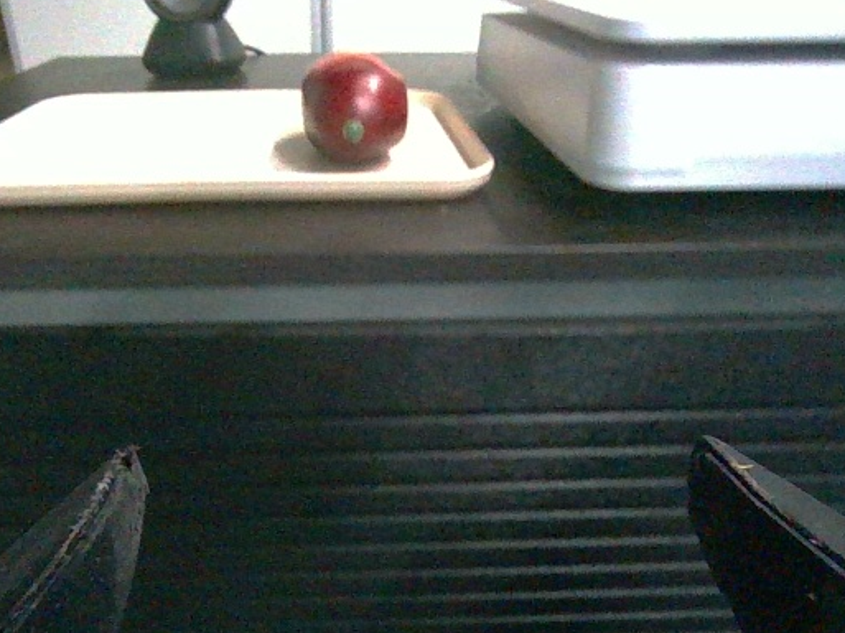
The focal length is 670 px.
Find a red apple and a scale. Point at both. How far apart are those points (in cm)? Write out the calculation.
Red apple: at (354, 106), depth ≈ 35.3 cm
Scale: at (667, 104), depth ≈ 28.1 cm
Difference in the image plane ≈ 13.5 cm
Depth difference = 35.3 - 28.1 = 7.2 cm
Distance = sqrt(difference in the image plane^2 + depth difference^2) = sqrt(13.5^2 + 7.2^2) = 15.3 cm
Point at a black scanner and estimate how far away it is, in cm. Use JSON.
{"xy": [191, 0], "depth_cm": 64.6}
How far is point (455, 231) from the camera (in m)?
0.31
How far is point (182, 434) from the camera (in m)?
0.32
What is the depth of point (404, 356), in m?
0.31
